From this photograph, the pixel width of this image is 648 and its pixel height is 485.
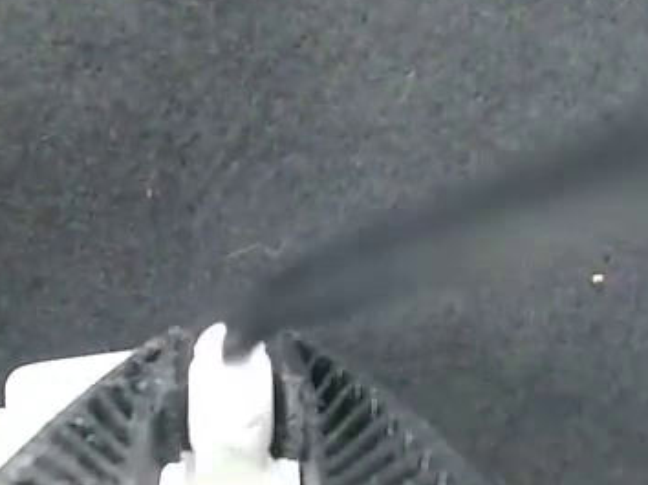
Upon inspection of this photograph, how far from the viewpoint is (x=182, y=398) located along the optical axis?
119 millimetres

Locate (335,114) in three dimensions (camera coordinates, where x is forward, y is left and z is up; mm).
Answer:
(153, -2, 24)

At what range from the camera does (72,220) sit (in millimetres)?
156

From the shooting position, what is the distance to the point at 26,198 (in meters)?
0.157

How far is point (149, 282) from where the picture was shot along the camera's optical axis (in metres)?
0.155

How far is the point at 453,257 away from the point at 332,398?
4.4 centimetres

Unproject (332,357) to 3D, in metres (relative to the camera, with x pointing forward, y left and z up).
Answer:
(0.125, -0.001, -0.017)

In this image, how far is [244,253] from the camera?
0.153 metres

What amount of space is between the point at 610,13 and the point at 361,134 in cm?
4.8

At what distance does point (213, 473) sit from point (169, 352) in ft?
0.063

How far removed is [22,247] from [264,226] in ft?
0.153

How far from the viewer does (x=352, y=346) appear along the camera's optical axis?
15.2cm

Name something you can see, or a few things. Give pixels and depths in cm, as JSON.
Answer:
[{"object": "small white plug", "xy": [229, 418], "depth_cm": 12.1}]

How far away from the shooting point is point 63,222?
0.156 meters

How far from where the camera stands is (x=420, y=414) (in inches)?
5.93
